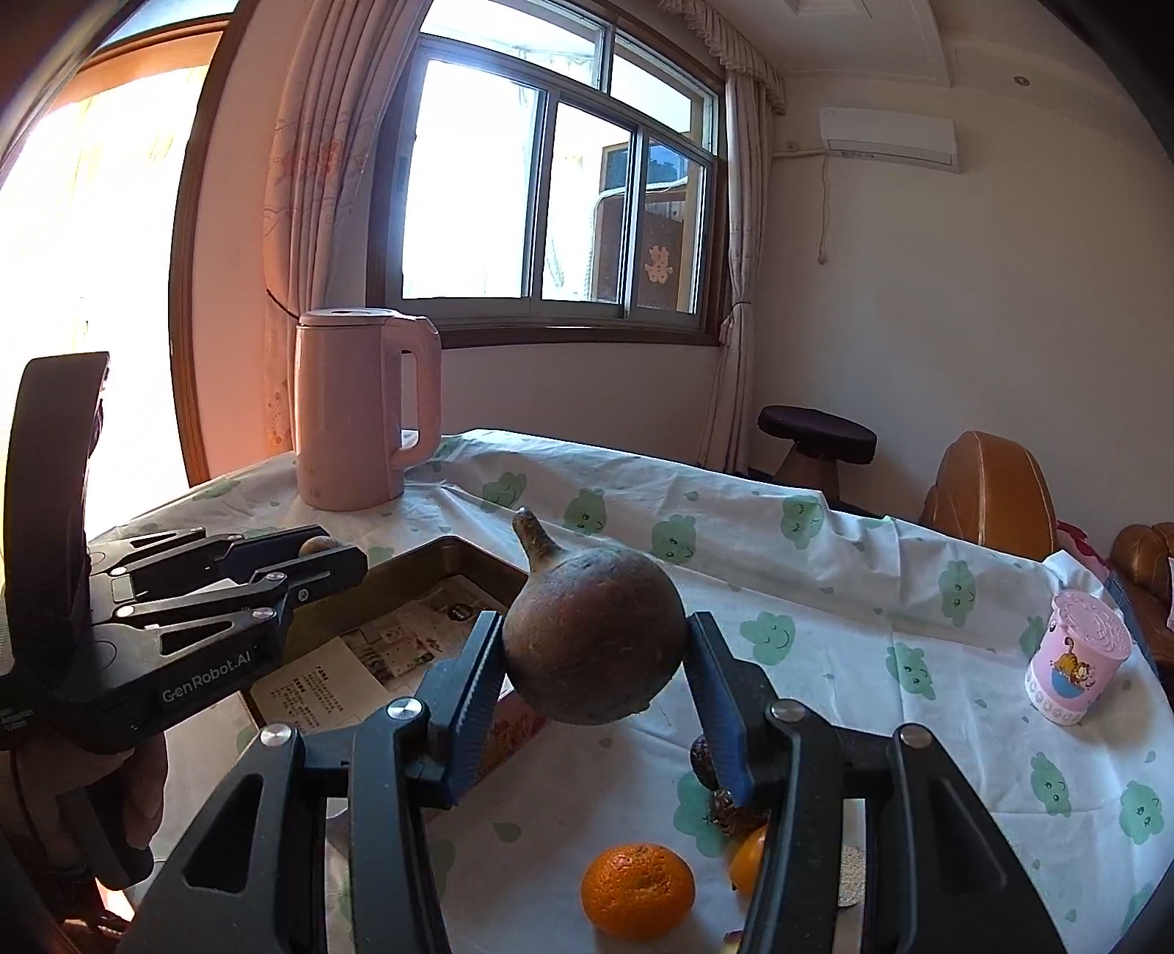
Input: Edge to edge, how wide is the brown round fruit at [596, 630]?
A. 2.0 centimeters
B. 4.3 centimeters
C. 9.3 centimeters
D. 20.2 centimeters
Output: B
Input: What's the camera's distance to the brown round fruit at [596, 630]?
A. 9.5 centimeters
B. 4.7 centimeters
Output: A
